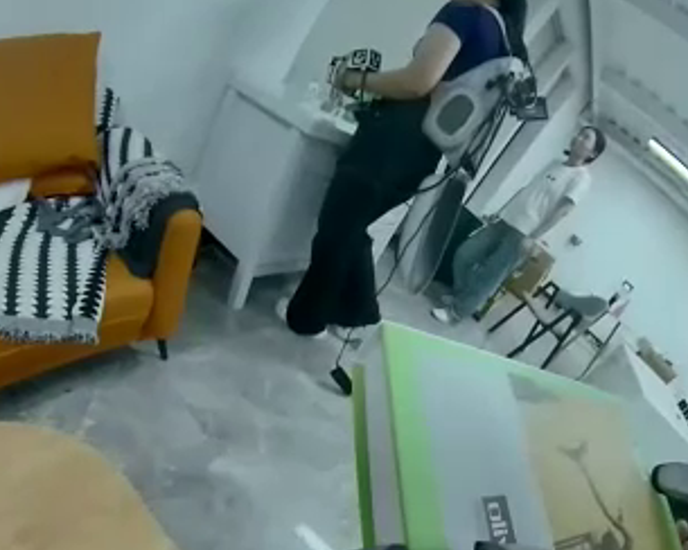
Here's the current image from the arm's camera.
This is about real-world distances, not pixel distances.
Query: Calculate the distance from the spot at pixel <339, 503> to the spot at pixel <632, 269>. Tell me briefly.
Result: Approximately 546 cm.
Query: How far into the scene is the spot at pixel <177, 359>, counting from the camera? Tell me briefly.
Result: Its depth is about 116 cm.
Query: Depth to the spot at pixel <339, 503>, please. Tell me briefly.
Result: Estimated at 90 cm.
